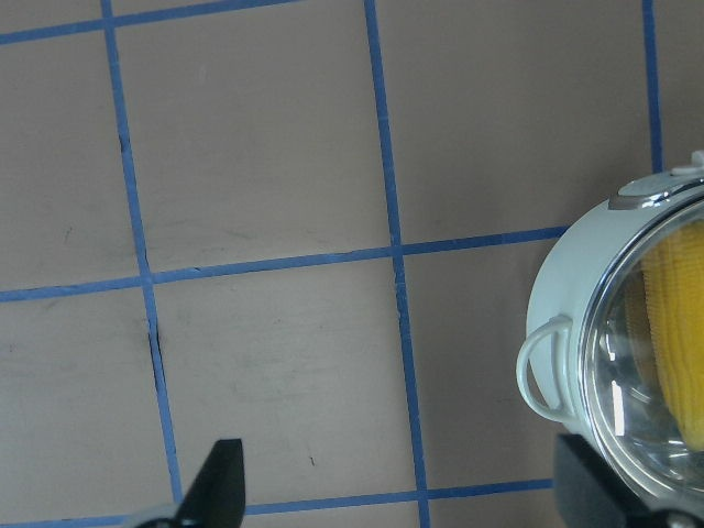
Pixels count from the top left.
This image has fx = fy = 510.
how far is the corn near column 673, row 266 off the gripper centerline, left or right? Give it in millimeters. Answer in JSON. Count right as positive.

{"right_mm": 221}

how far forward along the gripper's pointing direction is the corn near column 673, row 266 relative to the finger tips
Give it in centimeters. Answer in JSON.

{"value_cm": 21.5}

